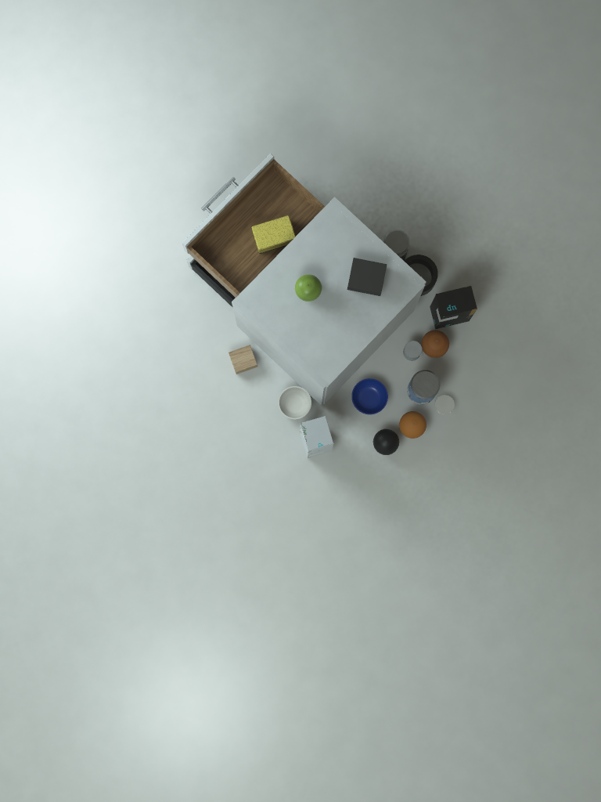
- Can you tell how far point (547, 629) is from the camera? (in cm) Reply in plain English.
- Looks like 343 cm.
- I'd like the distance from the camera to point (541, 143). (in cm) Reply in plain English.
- That's 360 cm.
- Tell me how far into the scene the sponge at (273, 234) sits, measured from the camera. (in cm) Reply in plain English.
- The sponge at (273, 234) sits about 330 cm away.
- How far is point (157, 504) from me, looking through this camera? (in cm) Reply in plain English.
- 347 cm, roughly.
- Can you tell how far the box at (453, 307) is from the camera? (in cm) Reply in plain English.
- Its depth is about 338 cm.
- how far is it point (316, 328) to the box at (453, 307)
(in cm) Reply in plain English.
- Approximately 38 cm.
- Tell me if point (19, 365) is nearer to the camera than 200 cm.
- Nope.
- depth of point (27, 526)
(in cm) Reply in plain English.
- Maybe 346 cm.
